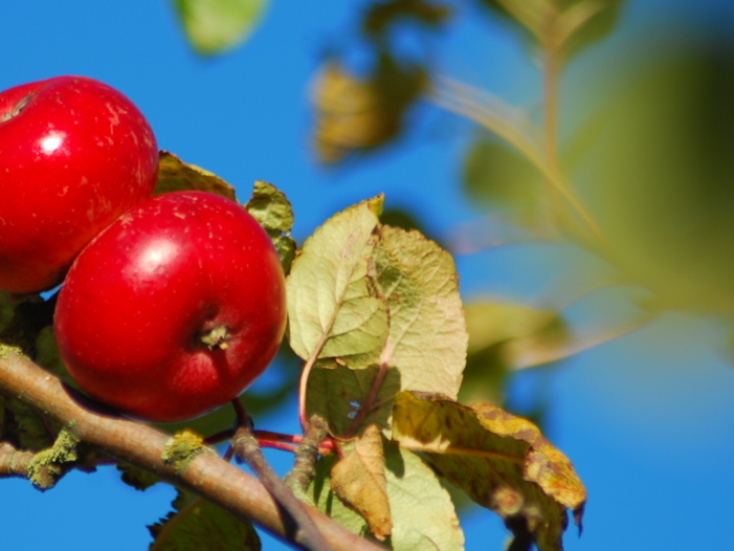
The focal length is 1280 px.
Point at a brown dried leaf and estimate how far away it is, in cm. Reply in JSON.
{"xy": [493, 461], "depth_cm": 36.1}
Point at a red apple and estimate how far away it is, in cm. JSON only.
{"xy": [172, 308], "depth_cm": 36.8}
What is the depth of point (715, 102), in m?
0.299
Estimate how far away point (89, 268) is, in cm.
37.3
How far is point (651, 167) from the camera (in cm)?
30.8
